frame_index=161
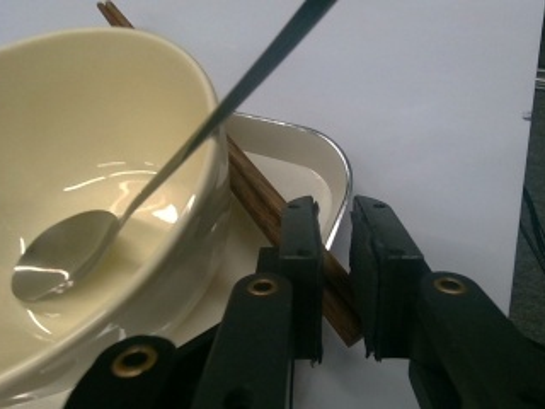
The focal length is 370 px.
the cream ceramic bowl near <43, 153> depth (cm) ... 15.7
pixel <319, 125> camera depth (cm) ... 18.3
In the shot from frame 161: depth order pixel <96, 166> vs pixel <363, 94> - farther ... pixel <363, 94>
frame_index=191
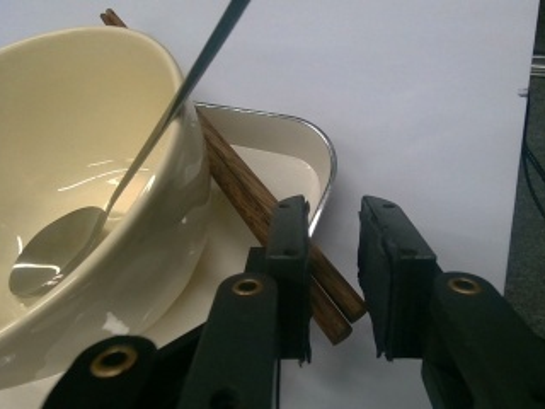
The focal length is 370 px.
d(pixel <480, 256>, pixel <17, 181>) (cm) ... 18.6
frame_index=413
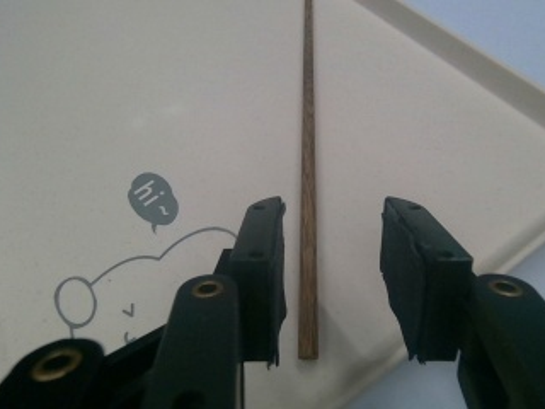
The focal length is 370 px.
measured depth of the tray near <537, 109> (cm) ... 17.1
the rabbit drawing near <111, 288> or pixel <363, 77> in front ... rabbit drawing near <111, 288>
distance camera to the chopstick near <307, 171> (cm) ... 17.0
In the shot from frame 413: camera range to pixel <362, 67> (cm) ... 20.6
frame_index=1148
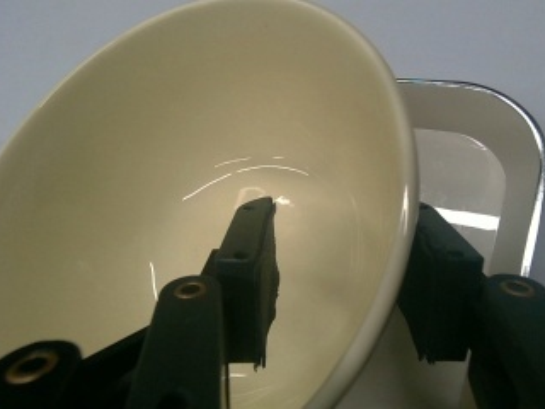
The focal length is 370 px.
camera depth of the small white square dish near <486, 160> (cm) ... 11.9
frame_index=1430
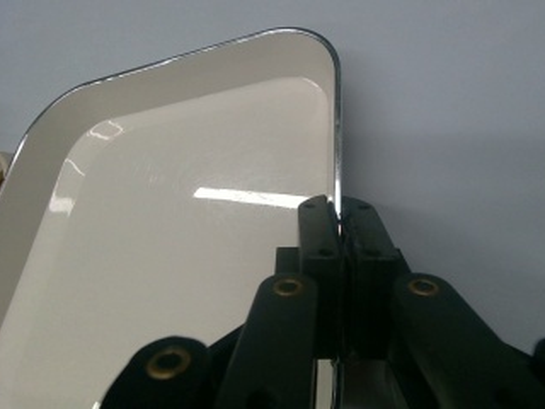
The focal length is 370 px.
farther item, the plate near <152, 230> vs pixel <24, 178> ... pixel <24, 178>
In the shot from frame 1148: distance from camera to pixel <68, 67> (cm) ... 26.9
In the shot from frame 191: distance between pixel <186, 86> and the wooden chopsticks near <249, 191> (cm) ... 5.0
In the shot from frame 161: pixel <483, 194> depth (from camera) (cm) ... 14.7
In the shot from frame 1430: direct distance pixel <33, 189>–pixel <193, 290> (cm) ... 11.2
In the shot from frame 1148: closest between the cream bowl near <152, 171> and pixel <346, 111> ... pixel <346, 111>
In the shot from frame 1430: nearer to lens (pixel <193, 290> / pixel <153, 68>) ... pixel <193, 290>
